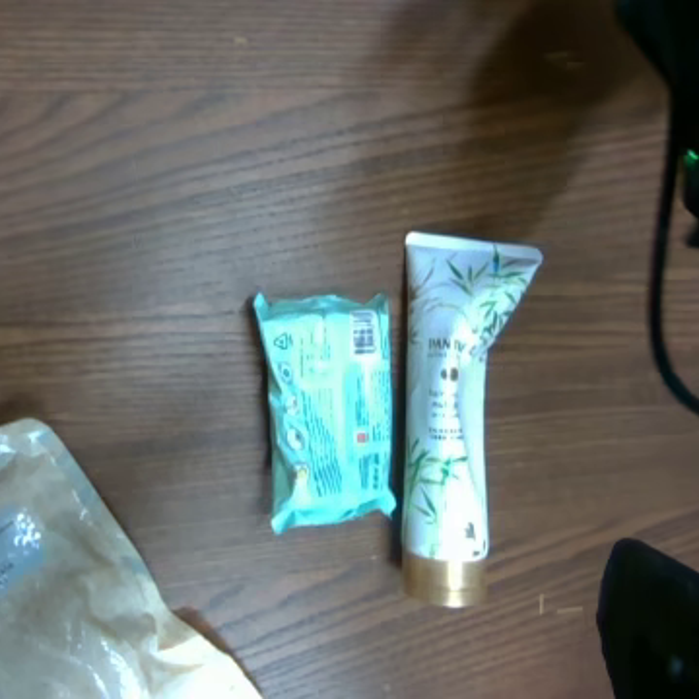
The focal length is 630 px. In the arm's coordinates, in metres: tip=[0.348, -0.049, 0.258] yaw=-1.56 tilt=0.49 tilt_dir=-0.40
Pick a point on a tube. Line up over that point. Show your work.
Tube: at (470, 274)
Where the gripper would land: (158, 404)
Error right in the picture ~ 0.174 m
Error up in the picture ~ 0.076 m
Picture right, in the arm's axes = (cos(yaw), sin(yaw)) = (cos(-1.56), sin(-1.56)) = (0.011, -1.000)
Picture up, in the arm's axes = (-sin(yaw), cos(yaw)) = (1.000, 0.011)
Move = error right * picture right + error up * picture up = 0.174 * (0.011, -1.000) + 0.076 * (1.000, 0.011) = (0.078, -0.173) m
Goal = tip + move = (0.348, -0.049) + (0.078, -0.173) = (0.426, -0.222) m
Length of the move = sqrt(0.078**2 + (-0.173)**2) = 0.190 m
Lined up before the move (within 0.02 m)? 0.190 >= 0.02, so no
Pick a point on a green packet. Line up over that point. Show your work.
Green packet: at (323, 331)
Where the gripper would land: (158, 404)
Error right in the picture ~ 0.087 m
Error up in the picture ~ 0.042 m
Picture right, in the arm's axes = (cos(yaw), sin(yaw)) = (cos(-1.56), sin(-1.56)) = (0.011, -1.000)
Picture up, in the arm's axes = (-sin(yaw), cos(yaw)) = (1.000, 0.011)
Move = error right * picture right + error up * picture up = 0.087 * (0.011, -1.000) + 0.042 * (1.000, 0.011) = (0.043, -0.087) m
Goal = tip + move = (0.348, -0.049) + (0.043, -0.087) = (0.391, -0.136) m
Length of the move = sqrt(0.043**2 + (-0.087)**2) = 0.097 m
Lined up before the move (within 0.02 m)? 0.097 >= 0.02, so no
